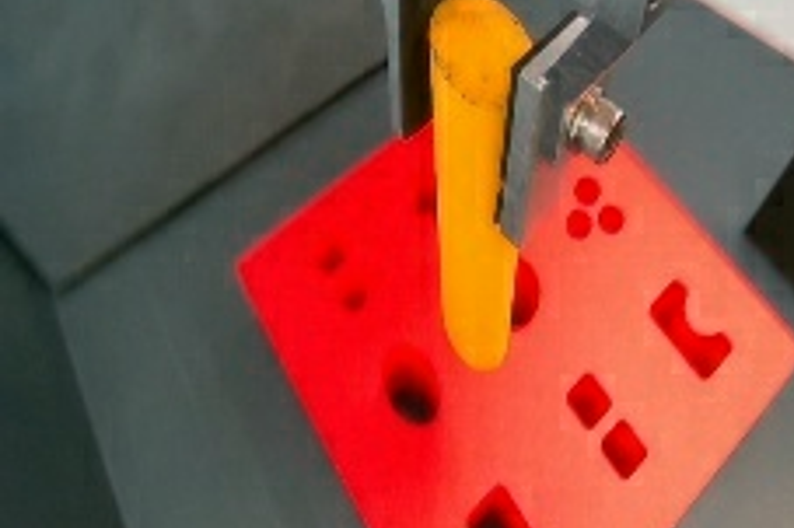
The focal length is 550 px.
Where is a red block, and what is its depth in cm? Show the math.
Position in the image: (512, 508)
Opposite edges: (358, 507), (687, 218)
Apparent span = √((687 - 358)² + (507 - 218)²) = 438 px
Actual span ≈ 22.7 cm
Distance = focal length · actual span / apparent span = 550 · 22.7 / 438 = 28.5 cm
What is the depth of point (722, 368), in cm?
29.4
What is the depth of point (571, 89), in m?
0.107
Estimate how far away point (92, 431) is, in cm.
32.9
